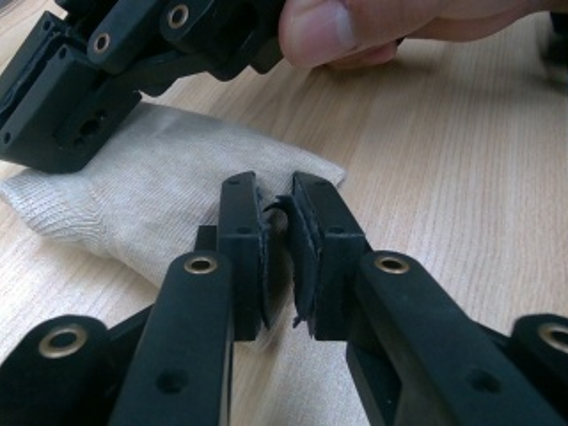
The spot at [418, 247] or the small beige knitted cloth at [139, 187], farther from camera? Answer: The spot at [418, 247]
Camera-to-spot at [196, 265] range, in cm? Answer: Around 7.0 centimeters
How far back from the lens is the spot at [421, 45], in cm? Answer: Around 20.1 centimeters
